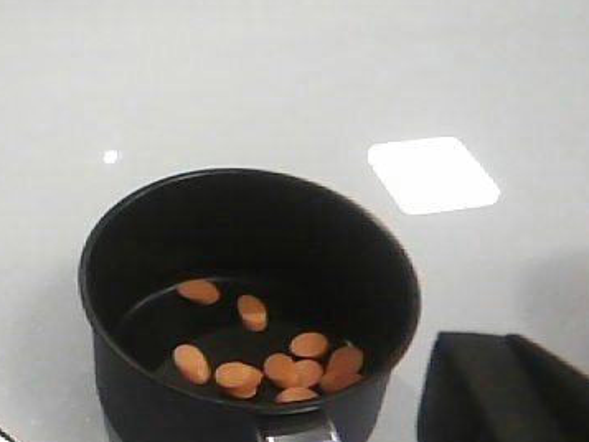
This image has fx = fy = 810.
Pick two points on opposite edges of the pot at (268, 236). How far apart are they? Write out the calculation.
Real span ≈ 13.9 cm
Edge pixels: (102, 401), (382, 395)
Span in pixels = √((382 - 102)² + (401 - 395)²) = 280 px
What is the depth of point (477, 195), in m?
0.602
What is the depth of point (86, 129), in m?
0.651
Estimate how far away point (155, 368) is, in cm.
45.5
